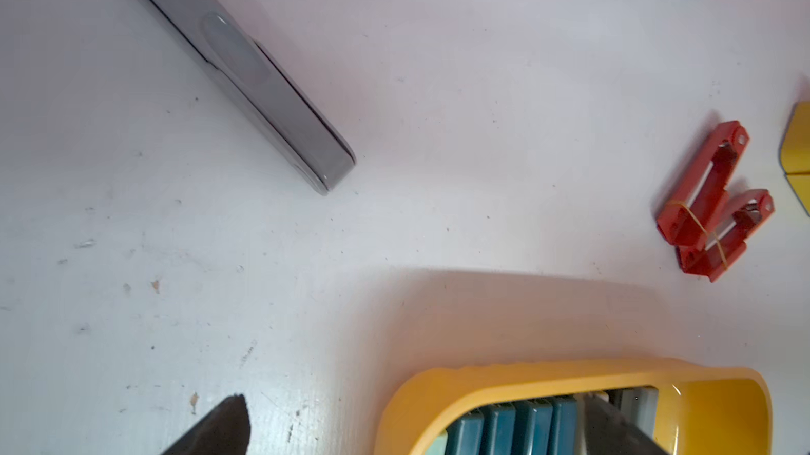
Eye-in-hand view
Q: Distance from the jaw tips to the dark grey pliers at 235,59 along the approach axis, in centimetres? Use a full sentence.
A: Depth-wise, along the approach, the dark grey pliers at 235,59 lies in front of the fingers by 11.6 cm.
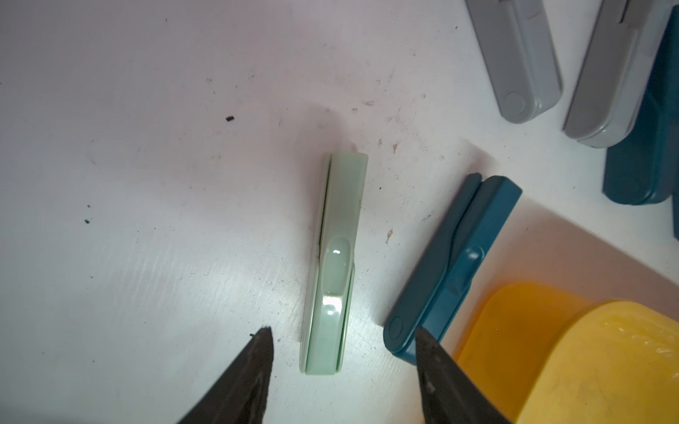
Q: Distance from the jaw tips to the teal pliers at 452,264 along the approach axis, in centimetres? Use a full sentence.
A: Depth-wise, along the approach, the teal pliers at 452,264 lies in front of the fingers by 6.7 cm.
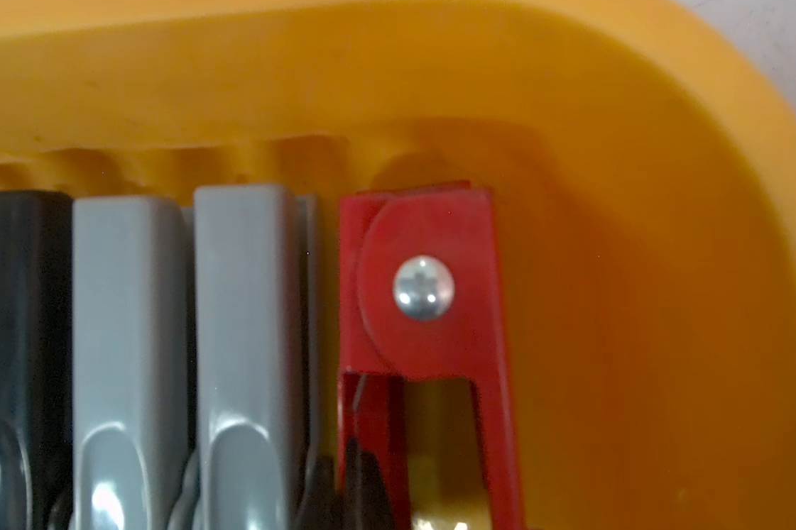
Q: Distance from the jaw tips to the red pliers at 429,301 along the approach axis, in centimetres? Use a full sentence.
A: Depth-wise, along the approach, the red pliers at 429,301 lies in front of the fingers by 1.4 cm.
